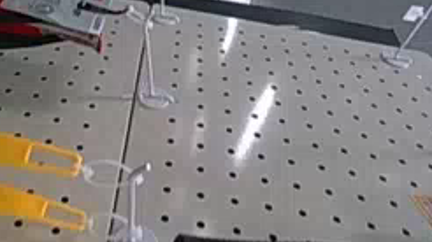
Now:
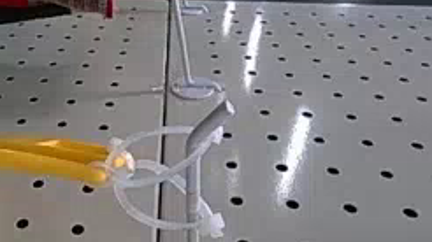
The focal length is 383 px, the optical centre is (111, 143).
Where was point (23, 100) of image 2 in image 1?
[28, 95]
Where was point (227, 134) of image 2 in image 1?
[171, 140]
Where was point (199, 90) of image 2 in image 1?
[158, 101]
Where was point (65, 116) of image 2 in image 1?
[59, 113]
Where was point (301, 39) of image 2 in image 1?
[244, 61]
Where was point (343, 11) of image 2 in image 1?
[285, 35]
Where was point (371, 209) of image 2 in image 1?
[247, 203]
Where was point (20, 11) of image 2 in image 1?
[34, 38]
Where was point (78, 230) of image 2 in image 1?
[64, 200]
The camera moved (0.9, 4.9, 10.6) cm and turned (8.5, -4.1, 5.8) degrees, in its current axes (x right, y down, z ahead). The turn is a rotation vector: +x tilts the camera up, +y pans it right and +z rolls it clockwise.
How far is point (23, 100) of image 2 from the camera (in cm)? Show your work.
Match in image 1: (28, 95)
Lens distortion: small
Without the rotation = (28, 95) rotated by (-8.5, 4.1, -5.8) degrees = (55, 159)
Parallax in y = 159 - 100 = 59 px
Pixels from centre = 159 - 143 = 16 px
Depth = (focal length × move down - pixels from centre × move ahead) / parallax = (383 × 4.9 - 16 × 10.6) / 59 = (1876.7 - 169.6) / 59 = 1707.1 / 59 = 28.9 cm
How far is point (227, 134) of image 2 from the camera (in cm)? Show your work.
Match in image 1: (171, 140)
Lens distortion: small
Without the rotation = (171, 140) rotated by (-8.5, 4.1, -5.8) degrees = (202, 190)
Parallax in y = 190 - 134 = 56 px
Pixels from centre = 190 - 143 = 47 px
Depth = (focal length × move down - pixels from centre × move ahead) / parallax = (383 × 4.9 - 47 × 10.6) / 56 = (1876.7 - 498.2) / 56 = 1378.5 / 56 = 24.6 cm
